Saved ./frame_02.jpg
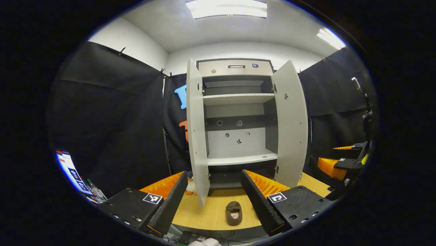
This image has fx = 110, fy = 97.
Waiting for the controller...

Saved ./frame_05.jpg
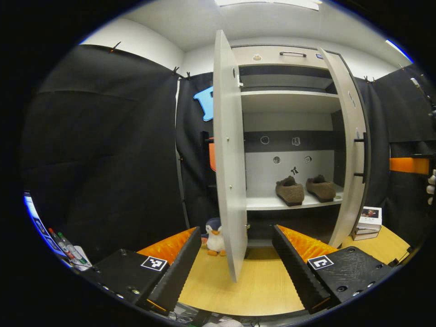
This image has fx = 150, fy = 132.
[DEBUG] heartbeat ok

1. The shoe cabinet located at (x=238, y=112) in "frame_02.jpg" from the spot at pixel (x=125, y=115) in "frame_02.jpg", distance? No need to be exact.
93 centimeters.
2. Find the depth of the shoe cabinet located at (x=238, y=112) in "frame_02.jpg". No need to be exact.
87 centimeters.
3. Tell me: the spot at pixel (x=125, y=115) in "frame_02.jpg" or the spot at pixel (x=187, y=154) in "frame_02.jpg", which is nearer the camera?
The spot at pixel (x=125, y=115) in "frame_02.jpg".
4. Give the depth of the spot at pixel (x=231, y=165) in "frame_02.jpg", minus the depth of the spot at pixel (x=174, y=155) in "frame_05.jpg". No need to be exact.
-23 centimeters.
